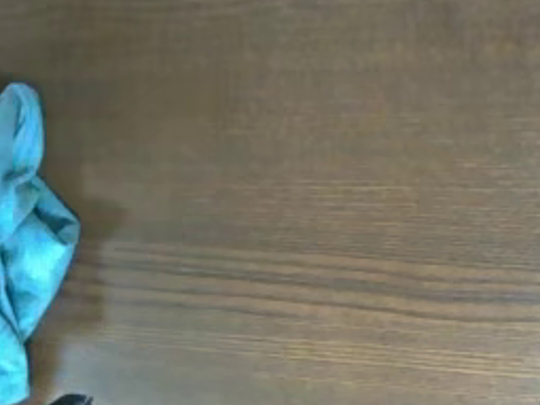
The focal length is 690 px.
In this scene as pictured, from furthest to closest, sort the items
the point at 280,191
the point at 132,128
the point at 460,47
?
1. the point at 132,128
2. the point at 280,191
3. the point at 460,47

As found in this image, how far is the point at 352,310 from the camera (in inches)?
14.79

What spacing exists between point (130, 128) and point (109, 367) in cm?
14.7

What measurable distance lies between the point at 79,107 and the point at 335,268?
18.9cm

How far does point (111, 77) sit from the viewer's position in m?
0.42

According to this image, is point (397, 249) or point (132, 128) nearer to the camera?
point (397, 249)

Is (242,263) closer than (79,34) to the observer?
Yes

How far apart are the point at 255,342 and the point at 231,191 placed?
0.09 metres

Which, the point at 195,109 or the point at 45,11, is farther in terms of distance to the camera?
the point at 45,11

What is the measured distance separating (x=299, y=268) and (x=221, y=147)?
0.08 m

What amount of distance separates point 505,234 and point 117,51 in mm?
250

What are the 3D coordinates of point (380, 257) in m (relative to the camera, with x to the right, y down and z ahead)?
(0.060, 0.030, 0.370)

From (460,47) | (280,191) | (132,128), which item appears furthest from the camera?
(132,128)

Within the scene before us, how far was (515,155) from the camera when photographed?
0.34m

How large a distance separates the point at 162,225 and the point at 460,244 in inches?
6.86

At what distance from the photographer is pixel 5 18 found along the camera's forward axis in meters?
0.45

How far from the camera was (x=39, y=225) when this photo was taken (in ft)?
1.38

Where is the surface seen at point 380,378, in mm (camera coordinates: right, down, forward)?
(60, 95, 372)

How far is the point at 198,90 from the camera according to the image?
404 mm

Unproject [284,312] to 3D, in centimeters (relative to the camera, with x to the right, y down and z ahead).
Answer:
(0.9, 6.2, 38.9)

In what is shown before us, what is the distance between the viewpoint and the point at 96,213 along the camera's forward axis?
430 mm

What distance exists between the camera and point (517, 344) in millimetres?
346

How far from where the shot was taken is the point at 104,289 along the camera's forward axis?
43.0 centimetres
